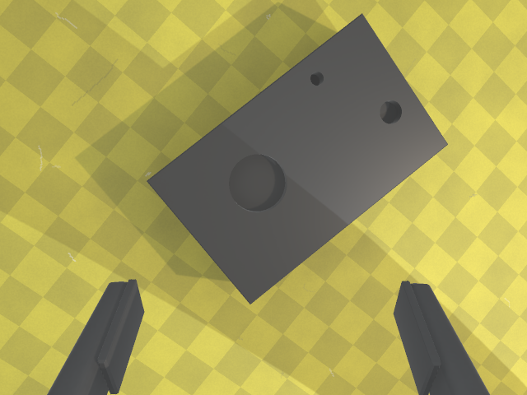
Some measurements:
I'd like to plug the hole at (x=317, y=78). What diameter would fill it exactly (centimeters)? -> 0.6
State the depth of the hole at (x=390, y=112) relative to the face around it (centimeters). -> 0.5
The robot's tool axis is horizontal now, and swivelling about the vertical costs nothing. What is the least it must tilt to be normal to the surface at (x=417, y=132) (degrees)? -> 90
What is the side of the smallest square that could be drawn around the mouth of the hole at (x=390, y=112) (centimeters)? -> 1.1
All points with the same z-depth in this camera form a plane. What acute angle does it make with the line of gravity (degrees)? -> 79
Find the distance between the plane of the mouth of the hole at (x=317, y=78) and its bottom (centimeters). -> 0.6
